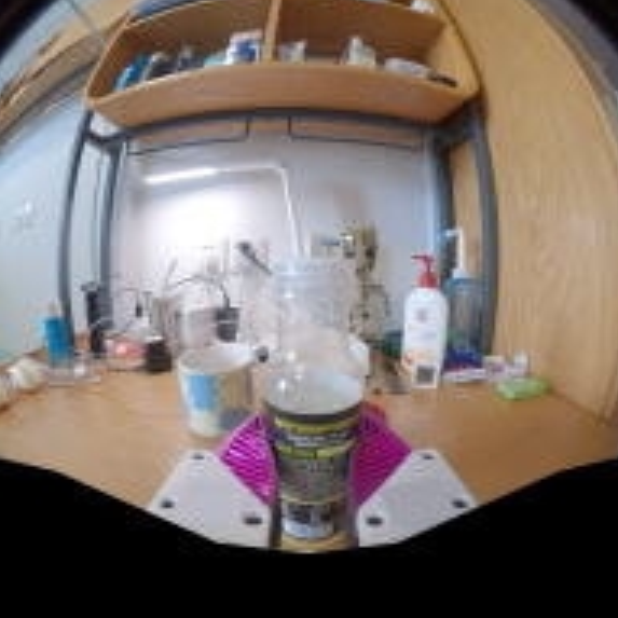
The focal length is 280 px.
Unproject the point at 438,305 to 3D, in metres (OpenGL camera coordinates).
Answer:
(0.208, 0.004, -0.421)

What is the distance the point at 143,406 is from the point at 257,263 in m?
0.364

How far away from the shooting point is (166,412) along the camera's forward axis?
12.39 inches

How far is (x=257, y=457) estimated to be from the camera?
9.6 cm

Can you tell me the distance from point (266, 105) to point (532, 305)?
24.90 inches

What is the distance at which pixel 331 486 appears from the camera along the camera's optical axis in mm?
111

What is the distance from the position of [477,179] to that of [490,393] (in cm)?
40.1

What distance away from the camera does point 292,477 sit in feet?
0.356

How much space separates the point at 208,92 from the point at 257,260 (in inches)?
15.46

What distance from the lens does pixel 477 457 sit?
21.5 cm

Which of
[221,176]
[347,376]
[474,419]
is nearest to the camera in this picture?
[347,376]

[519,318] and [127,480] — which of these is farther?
[519,318]

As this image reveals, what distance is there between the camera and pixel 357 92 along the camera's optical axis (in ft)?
1.345

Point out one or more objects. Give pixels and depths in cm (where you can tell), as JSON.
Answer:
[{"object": "clear bottle", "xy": [315, 422]}, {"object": "clear plastic jar", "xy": [318, 292]}, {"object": "wooden table", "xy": [108, 438], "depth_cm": 23.0}, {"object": "wooden panel", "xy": [561, 195]}, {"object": "wooden shelf", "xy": [270, 82], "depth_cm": 38.0}, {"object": "pale blue-white cup", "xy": [215, 386], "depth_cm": 25.7}]

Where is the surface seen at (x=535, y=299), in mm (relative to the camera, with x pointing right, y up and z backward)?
(383, 11, -361)

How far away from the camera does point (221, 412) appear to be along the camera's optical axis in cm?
26.4

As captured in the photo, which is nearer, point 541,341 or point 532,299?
point 541,341

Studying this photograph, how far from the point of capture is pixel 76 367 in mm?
368
